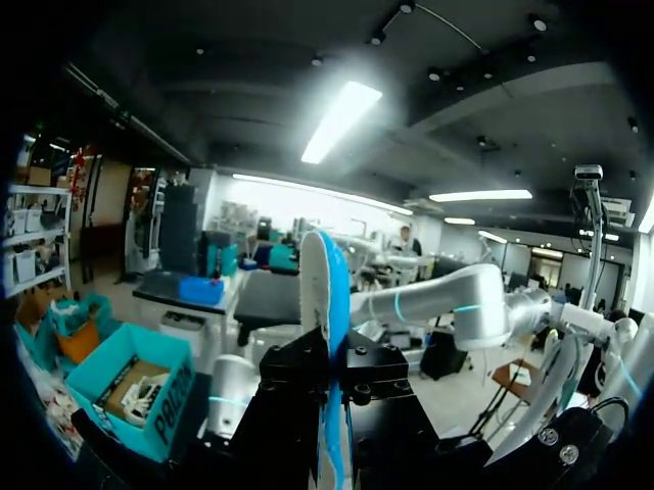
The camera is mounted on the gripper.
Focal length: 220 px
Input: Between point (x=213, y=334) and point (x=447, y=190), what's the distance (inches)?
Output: 185.4 inches
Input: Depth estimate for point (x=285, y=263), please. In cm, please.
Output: 287.5 centimetres
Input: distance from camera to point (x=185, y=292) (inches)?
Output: 47.4 inches
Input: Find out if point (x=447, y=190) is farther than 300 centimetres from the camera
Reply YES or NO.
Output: YES
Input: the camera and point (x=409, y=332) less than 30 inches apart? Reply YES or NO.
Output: NO
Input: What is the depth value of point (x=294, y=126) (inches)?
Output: 124.1 inches
